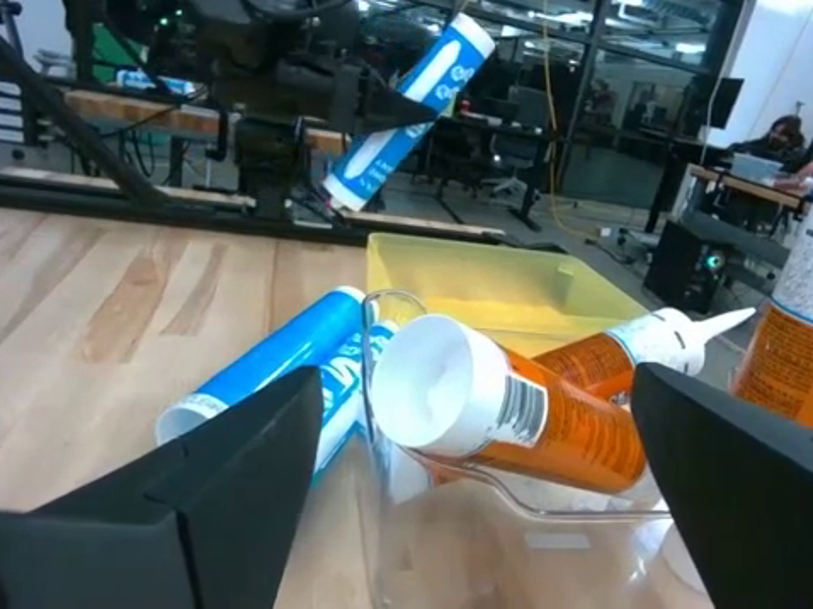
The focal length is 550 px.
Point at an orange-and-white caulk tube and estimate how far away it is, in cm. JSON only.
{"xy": [471, 404], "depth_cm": 18.5}
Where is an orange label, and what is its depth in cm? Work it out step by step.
Pixel: (585, 455)
Edge pixels: (551, 480), (581, 391)
Apparent size = sqrt((581 - 551)^2 + (480 - 391)^2) = 94 px
Real size ≈ 3.9 cm
Depth = focal length * real size / apparent size = 550 * 3.9 / 94 = 22.8 cm
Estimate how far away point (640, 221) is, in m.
4.98
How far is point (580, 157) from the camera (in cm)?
511.5
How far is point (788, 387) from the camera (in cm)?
25.7
